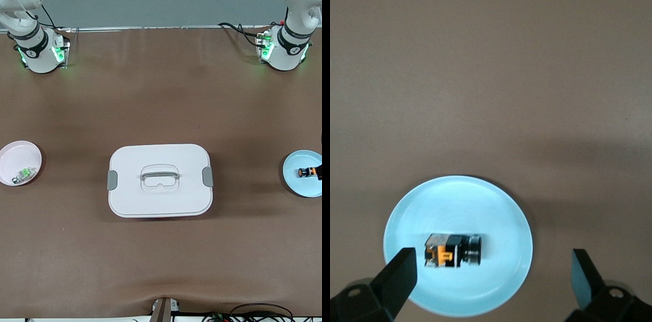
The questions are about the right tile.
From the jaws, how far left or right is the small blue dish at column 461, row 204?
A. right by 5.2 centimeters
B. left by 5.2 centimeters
B
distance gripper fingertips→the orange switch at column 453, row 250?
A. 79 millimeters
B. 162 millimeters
B
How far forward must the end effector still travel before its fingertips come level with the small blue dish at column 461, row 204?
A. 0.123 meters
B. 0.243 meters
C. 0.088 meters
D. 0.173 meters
D
